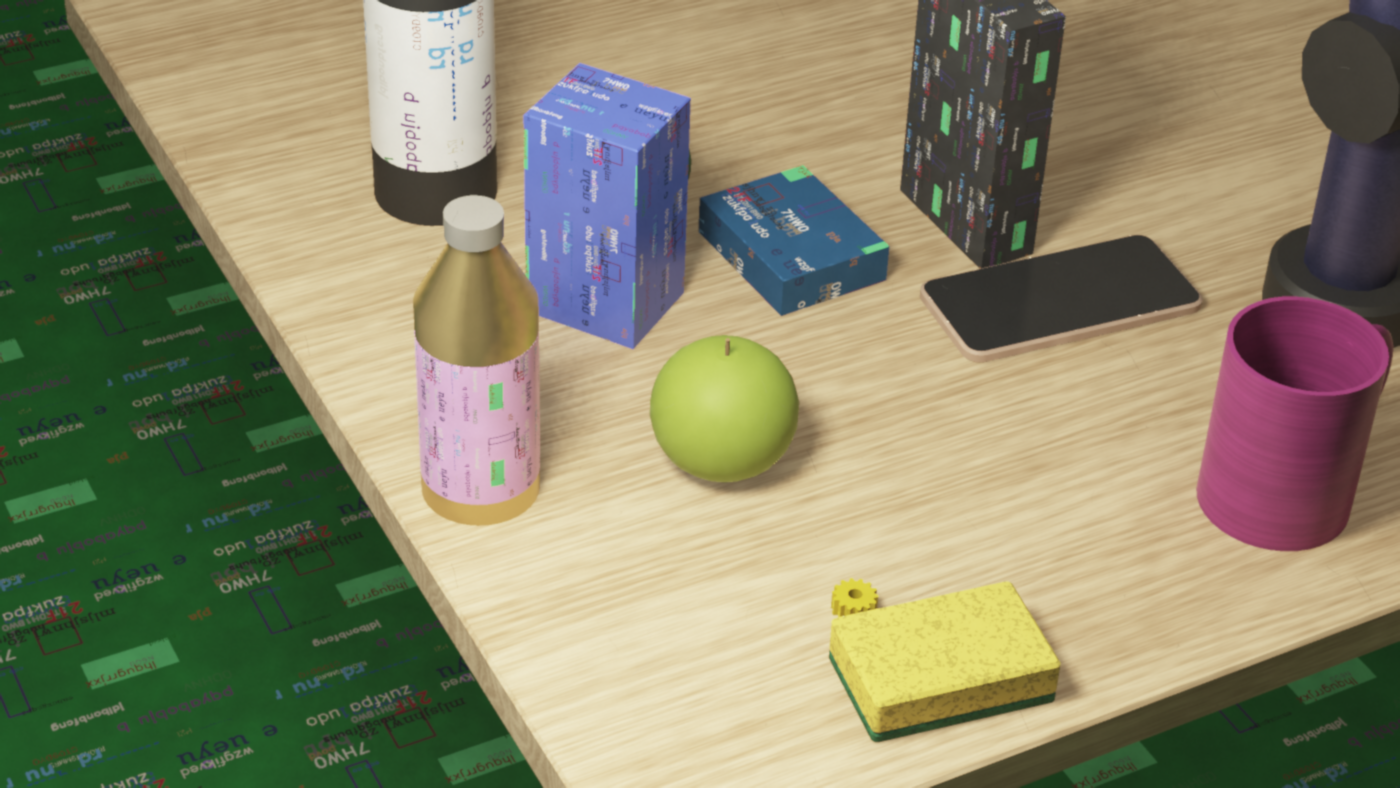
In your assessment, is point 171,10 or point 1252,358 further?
point 171,10

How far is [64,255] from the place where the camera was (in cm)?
281.8

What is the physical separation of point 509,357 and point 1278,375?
420 mm

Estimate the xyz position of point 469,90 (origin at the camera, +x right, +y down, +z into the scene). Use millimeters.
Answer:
(-135, -178, 1568)

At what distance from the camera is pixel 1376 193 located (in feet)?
4.910

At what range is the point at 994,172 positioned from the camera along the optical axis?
1.557 metres

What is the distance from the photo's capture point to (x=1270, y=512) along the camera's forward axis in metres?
1.402

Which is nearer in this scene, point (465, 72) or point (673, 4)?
point (465, 72)

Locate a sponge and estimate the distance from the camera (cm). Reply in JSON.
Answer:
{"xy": [943, 661], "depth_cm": 130.5}

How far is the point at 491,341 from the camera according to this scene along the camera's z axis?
133.5 cm

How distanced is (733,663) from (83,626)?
1.198 meters

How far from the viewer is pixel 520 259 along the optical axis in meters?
1.596

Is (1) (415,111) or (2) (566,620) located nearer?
(2) (566,620)

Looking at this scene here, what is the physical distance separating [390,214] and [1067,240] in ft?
1.356

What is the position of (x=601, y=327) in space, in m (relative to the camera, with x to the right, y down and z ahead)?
(-0.057, -0.038, 1.533)

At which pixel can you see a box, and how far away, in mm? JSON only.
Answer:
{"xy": [606, 203], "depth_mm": 1477}

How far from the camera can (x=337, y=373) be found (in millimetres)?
1507

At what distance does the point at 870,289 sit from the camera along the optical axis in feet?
5.197

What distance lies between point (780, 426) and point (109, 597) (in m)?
1.176
